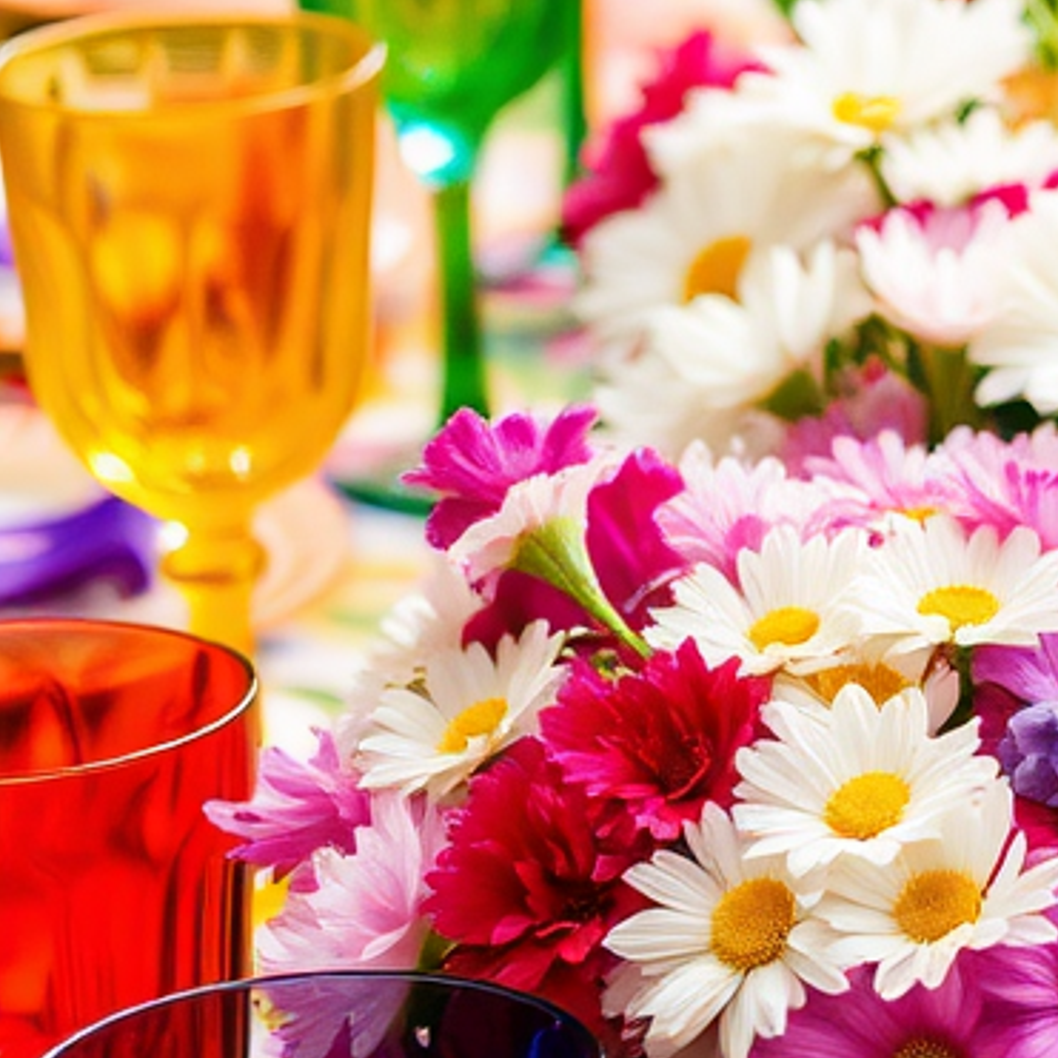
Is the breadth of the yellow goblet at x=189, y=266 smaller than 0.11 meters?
yep
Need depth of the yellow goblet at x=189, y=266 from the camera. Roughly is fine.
1.4 meters
